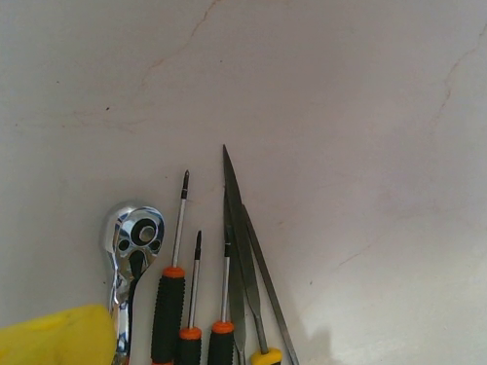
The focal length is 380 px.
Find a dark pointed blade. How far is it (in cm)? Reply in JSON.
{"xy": [234, 199], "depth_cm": 20.7}
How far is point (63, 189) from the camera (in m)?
0.183
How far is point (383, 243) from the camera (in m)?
0.238
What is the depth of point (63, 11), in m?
0.185
